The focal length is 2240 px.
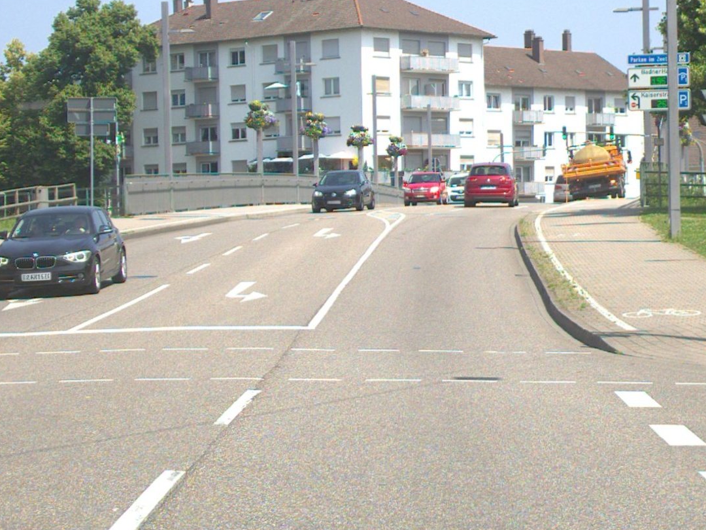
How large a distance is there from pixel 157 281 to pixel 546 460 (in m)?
26.1

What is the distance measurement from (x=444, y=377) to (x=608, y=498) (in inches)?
351

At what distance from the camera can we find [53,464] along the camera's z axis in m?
14.3

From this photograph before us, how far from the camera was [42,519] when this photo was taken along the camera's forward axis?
1158 cm

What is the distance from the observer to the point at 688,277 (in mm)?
36068

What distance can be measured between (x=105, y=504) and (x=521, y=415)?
6.04 meters

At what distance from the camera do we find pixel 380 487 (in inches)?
511

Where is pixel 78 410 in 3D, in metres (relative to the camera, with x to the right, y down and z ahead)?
(-2.19, 1.16, 18.00)

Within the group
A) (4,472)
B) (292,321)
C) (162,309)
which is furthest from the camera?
(162,309)

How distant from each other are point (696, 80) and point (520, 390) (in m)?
34.5

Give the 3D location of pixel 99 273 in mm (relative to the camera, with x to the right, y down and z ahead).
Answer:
(-4171, 142, 36984)

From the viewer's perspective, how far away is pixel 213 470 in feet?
45.3

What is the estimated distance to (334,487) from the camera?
42.6 feet

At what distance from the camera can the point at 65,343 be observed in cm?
2681

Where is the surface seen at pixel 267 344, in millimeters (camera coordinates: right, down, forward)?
(-975, 905, 25738)

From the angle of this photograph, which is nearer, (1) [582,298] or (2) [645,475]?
(2) [645,475]

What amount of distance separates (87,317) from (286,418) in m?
14.9

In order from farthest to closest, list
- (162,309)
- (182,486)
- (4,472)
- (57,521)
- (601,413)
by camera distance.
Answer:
(162,309), (601,413), (4,472), (182,486), (57,521)

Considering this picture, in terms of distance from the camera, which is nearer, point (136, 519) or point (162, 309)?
point (136, 519)

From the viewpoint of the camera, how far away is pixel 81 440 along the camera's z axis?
1565 centimetres

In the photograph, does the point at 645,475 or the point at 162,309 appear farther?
the point at 162,309

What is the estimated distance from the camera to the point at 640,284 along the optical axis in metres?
35.3

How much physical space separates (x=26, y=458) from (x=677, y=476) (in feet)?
13.8
